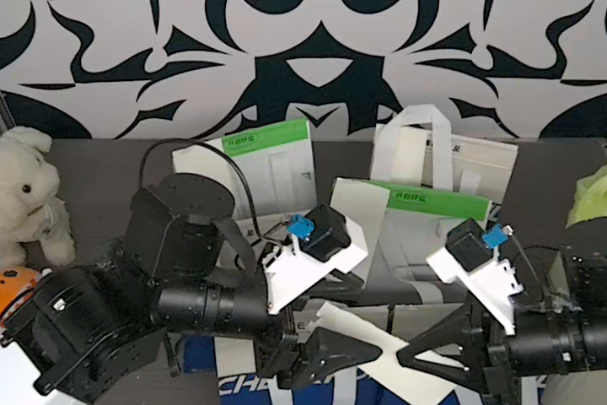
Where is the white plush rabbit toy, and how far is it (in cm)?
(20, 183), 92.9 cm
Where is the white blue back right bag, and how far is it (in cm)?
(414, 145), 89.4 cm
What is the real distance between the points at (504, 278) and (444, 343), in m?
0.076
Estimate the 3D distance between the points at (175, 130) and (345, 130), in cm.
33.3
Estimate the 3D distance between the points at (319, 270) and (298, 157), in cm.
46.3
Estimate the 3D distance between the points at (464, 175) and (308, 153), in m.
0.223
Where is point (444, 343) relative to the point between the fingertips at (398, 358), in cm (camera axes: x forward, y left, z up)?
-3.5, -3.4, 2.0
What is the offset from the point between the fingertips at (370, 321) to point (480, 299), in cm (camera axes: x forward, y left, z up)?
-5.2, -8.2, 2.8
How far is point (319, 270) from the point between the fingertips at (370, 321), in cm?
11.4
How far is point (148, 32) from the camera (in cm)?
110.5
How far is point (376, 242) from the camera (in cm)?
83.2
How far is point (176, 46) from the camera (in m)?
1.129
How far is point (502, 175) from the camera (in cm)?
87.6
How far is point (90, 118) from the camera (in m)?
1.242
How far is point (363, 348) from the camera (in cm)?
52.1
